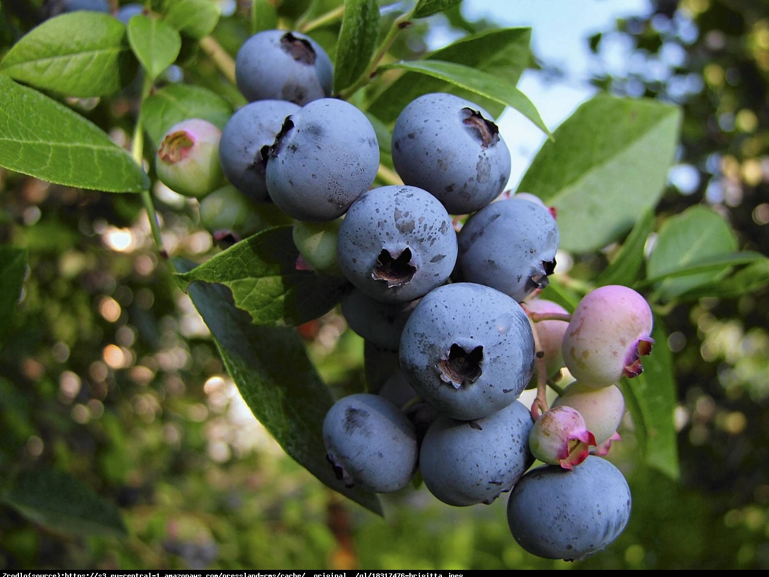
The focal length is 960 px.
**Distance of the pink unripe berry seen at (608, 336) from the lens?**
Around 11.8 centimetres.

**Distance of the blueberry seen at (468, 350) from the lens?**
Around 10.8 centimetres.

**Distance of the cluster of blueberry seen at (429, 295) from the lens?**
Around 11.2 centimetres.

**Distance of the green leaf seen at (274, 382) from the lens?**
Around 13.0 centimetres.

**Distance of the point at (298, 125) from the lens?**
Around 11.4 centimetres.

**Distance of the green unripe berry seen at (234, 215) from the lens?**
Around 13.0 centimetres.

